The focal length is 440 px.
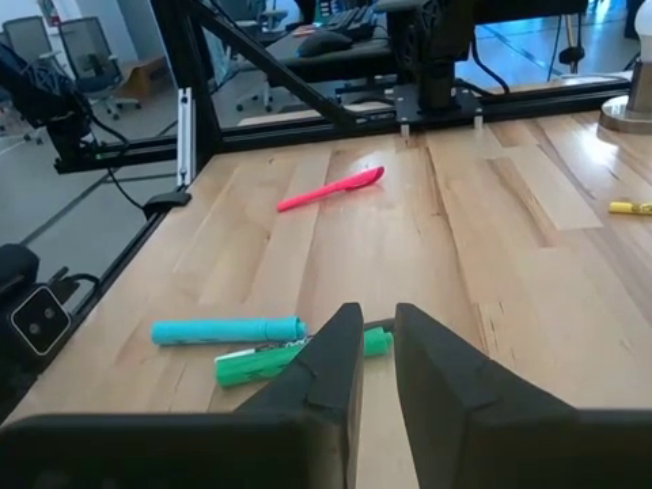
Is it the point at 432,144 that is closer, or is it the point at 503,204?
the point at 503,204

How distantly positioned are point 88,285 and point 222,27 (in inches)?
15.39

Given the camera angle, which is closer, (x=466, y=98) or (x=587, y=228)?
(x=587, y=228)

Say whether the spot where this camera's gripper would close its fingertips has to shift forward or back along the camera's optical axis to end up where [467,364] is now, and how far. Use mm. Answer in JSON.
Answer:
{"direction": "back", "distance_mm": 36}

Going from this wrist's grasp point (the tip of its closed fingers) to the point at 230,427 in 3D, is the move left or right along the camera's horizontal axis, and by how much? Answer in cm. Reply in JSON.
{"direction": "left", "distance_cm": 2.1}

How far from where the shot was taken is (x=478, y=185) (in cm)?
48.2

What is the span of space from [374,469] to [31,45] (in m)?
4.772

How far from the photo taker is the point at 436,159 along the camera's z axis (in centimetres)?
55.8

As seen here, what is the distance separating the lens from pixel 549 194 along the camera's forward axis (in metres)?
0.442

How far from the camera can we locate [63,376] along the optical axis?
33.5 cm

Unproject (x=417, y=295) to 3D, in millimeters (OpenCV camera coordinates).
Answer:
(73, 40, 347)

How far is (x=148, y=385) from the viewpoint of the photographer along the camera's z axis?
0.314m

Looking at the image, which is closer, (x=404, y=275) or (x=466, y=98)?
(x=404, y=275)

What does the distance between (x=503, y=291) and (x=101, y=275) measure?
15.33 inches

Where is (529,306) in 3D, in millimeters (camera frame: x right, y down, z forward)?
(149, 45, 317)

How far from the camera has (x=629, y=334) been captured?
0.281 meters

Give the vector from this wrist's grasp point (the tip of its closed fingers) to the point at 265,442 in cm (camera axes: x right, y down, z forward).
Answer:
(-1.9, -0.4, -7.4)

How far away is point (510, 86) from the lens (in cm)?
71.9

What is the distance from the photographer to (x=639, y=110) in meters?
0.538

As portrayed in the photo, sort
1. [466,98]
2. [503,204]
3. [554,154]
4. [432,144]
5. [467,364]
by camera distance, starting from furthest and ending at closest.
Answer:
[466,98], [432,144], [554,154], [503,204], [467,364]

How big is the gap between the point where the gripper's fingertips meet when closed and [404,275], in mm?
268

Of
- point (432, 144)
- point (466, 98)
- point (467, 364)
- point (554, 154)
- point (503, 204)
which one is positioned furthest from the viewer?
point (466, 98)

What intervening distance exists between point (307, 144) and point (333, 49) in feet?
1.347

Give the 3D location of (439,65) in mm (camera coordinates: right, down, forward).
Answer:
(161, -252, 619)

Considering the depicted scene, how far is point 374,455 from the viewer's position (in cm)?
24.1

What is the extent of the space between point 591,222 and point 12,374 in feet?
1.634

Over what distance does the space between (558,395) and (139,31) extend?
222.48 inches
